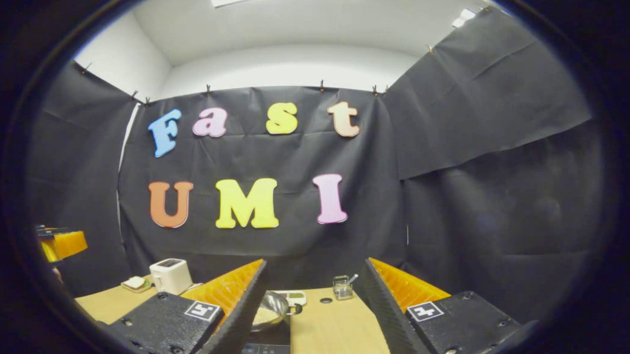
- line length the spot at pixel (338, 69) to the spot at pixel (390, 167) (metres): 1.73
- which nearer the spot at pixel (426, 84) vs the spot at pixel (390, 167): spot at pixel (426, 84)
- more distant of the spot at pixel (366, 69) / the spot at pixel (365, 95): spot at pixel (366, 69)
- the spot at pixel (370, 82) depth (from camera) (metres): 1.41
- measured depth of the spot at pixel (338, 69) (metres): 2.05
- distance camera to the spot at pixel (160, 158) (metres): 0.98
